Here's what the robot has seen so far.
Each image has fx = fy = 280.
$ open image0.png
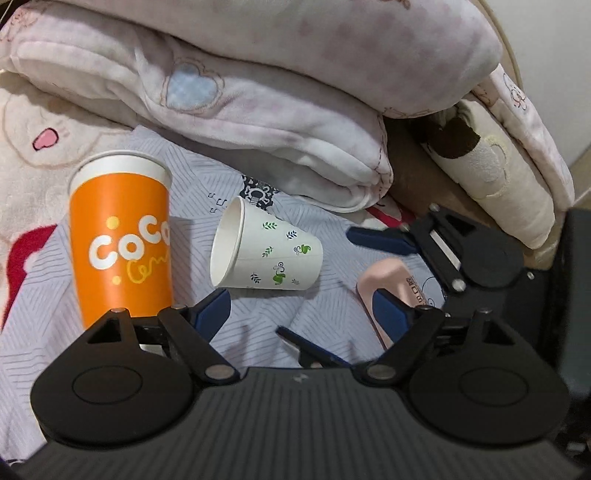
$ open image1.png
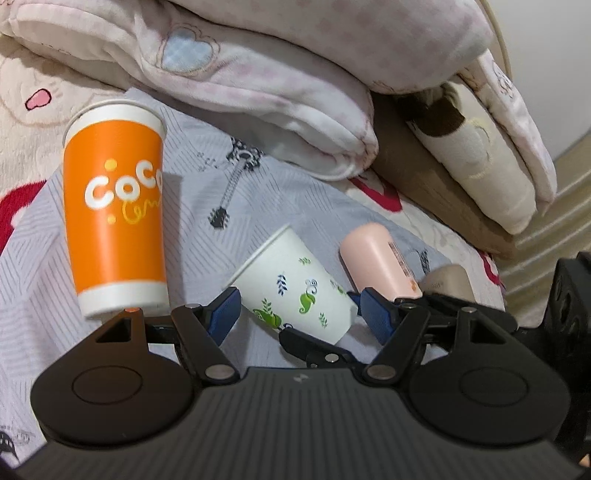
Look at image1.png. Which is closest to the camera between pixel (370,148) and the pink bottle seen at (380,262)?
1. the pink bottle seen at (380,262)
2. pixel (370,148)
1.
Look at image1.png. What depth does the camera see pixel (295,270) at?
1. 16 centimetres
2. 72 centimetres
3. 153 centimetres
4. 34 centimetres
1.
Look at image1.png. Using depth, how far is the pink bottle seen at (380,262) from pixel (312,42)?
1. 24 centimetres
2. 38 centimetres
1.
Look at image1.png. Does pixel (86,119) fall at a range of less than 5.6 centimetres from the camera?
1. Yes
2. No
2.
